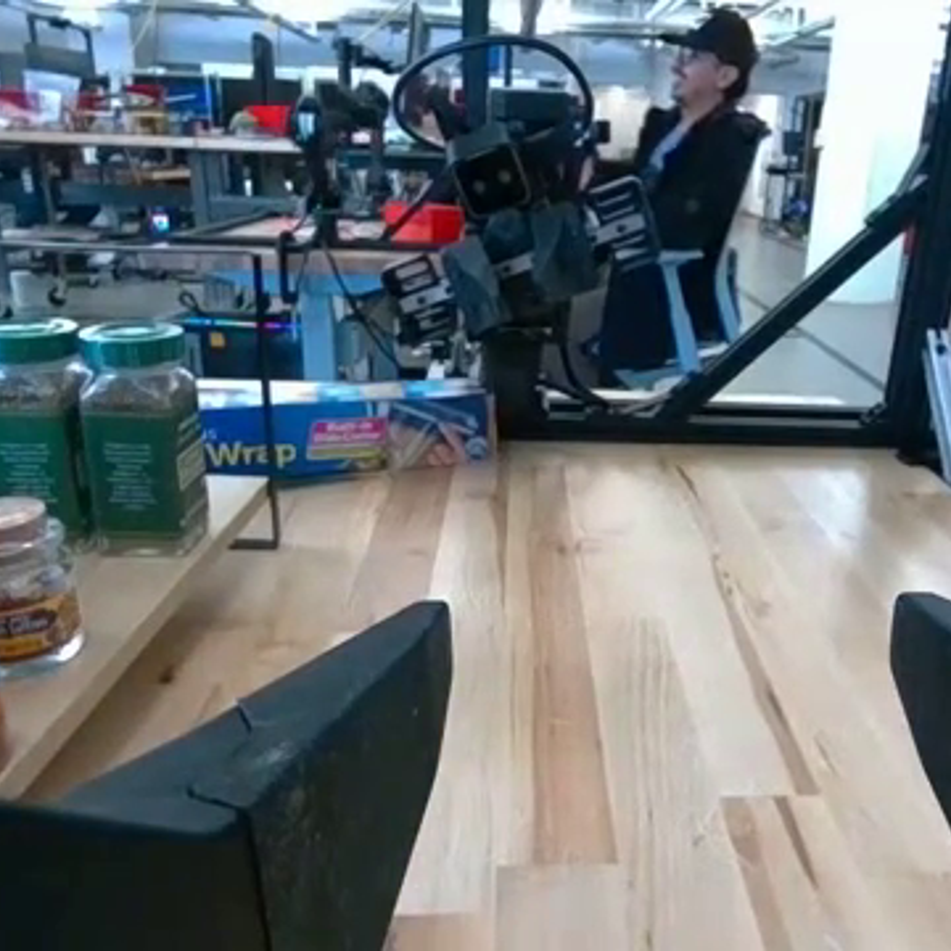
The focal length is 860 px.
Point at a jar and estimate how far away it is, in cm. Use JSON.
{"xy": [143, 434], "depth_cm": 39.5}
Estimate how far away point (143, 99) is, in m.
3.571
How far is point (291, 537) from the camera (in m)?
0.550
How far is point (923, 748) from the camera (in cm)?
9.9
